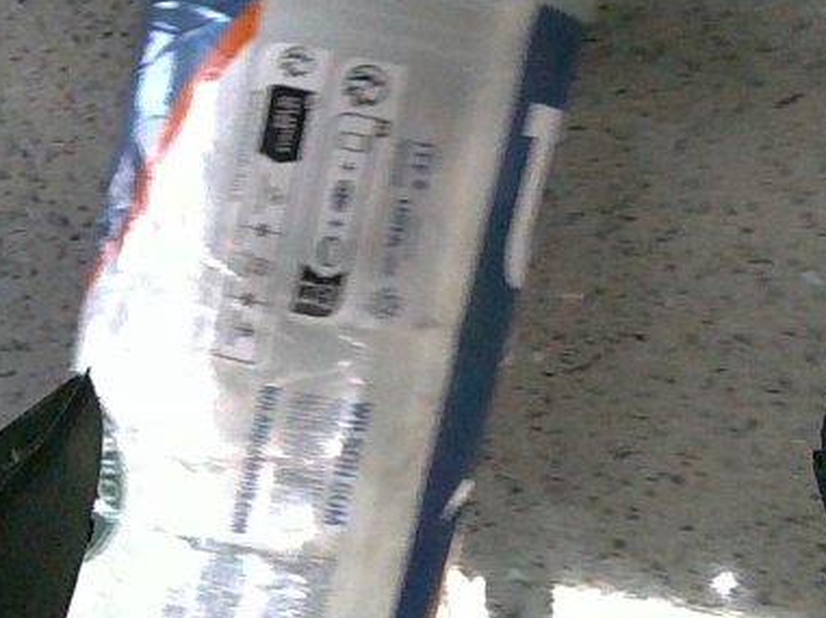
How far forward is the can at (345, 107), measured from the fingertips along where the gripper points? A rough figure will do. 4 centimetres
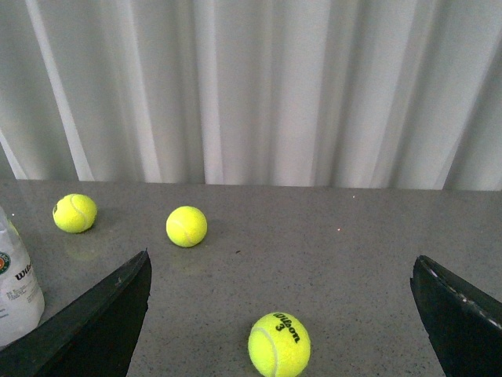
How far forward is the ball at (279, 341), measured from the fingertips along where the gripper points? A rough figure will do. 12 centimetres
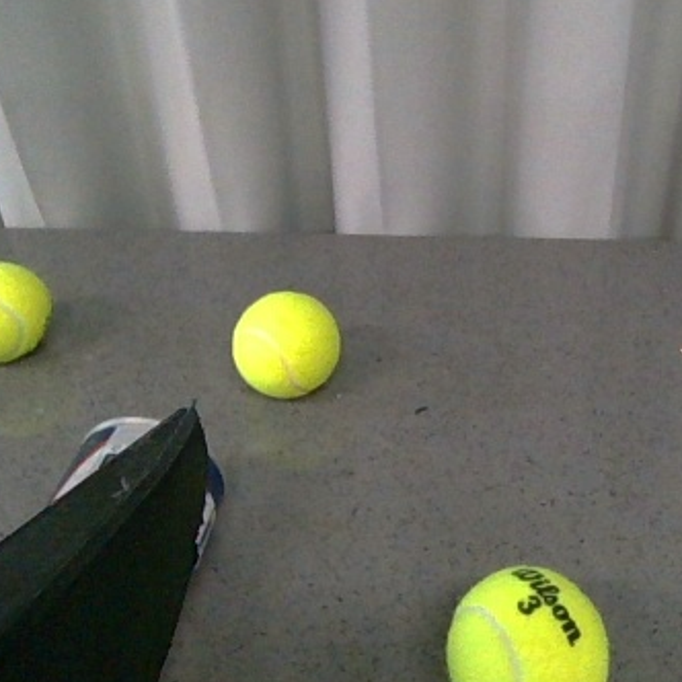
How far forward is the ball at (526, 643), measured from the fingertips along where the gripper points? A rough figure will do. 12 centimetres
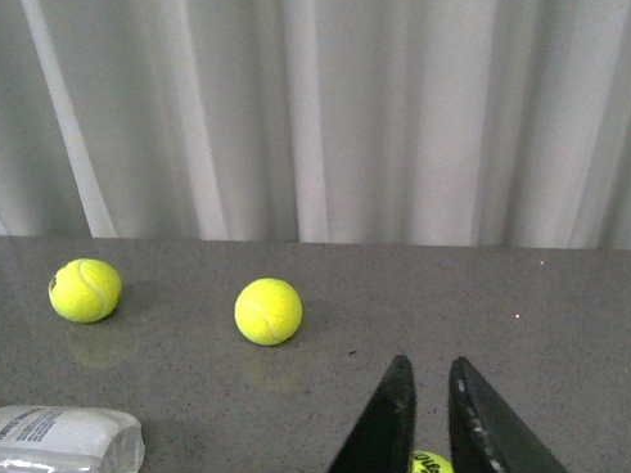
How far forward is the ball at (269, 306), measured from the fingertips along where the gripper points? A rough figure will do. 33 centimetres
